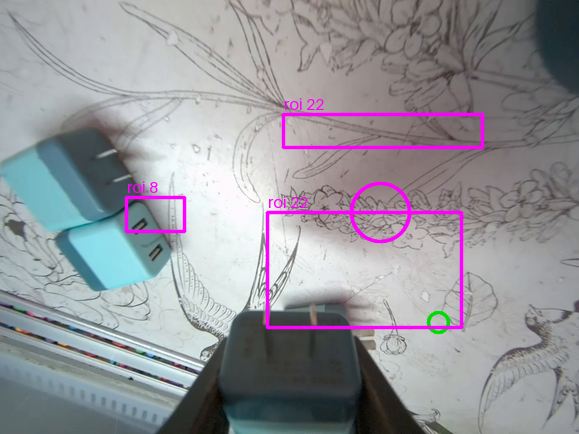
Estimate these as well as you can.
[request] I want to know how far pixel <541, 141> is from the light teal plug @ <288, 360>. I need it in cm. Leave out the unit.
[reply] 14.5
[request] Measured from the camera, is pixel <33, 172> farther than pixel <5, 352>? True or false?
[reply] false
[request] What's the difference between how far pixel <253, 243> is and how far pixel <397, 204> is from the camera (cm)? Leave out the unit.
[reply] 2.2
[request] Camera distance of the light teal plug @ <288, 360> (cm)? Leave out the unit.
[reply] 7.2
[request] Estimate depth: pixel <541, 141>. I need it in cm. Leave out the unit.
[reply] 11.4
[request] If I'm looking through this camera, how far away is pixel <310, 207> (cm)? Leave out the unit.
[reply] 14.1
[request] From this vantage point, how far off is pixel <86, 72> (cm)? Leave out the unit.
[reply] 11.9
